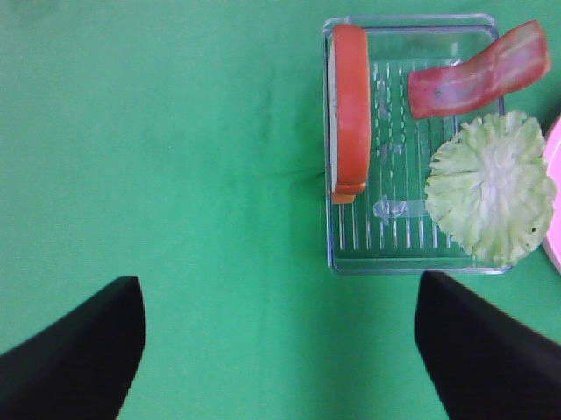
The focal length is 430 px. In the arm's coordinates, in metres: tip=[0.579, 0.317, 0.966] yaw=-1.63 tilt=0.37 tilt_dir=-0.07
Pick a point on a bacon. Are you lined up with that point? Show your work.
Bacon: pixel (517, 60)
Going straight down, the gripper lands at: (270, 231)
Error right in the picture ≈ 0.171 m
Error up in the picture ≈ 0.129 m
Picture right, in the arm's axes = (cos(yaw), sin(yaw)) = (cos(-1.63), sin(-1.63)) = (-0.059, -0.998)
Picture up, in the arm's axes = (-sin(yaw), cos(yaw)) = (0.998, -0.059)
Move = error right · picture right + error up · picture up = 0.171 · (-0.059, -0.998) + 0.129 · (0.998, -0.059) = (0.119, -0.178) m
Goal = tip + move = (0.579, 0.317) + (0.119, -0.178) = (0.698, 0.139) m
Distance to move = √(0.119² + (-0.178)²) = 0.214 m
Lined up (within 0.02 m)? 0.214 ≥ 0.02, so no
